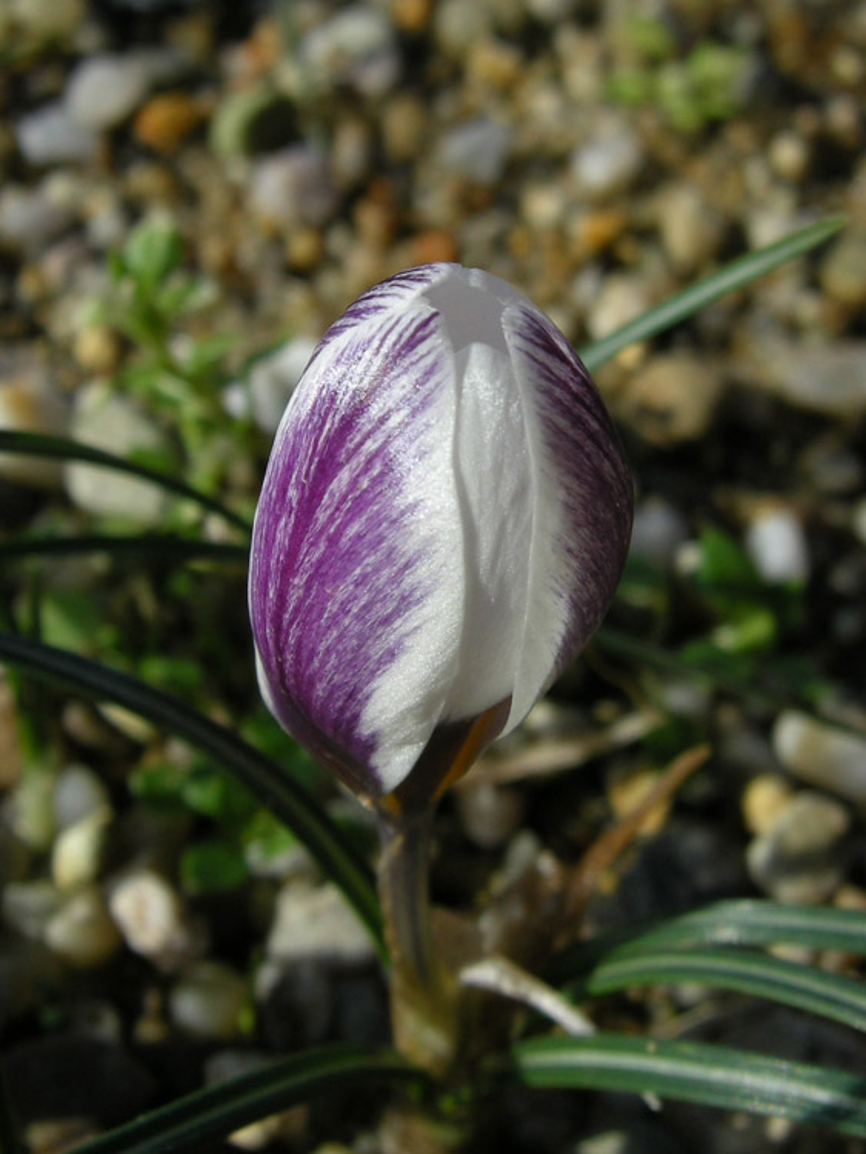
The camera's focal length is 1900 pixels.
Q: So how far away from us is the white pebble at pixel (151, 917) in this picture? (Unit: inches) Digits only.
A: 5.8
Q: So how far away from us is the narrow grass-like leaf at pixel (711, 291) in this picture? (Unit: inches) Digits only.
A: 5.1
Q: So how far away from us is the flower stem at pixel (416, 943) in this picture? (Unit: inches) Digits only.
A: 4.7
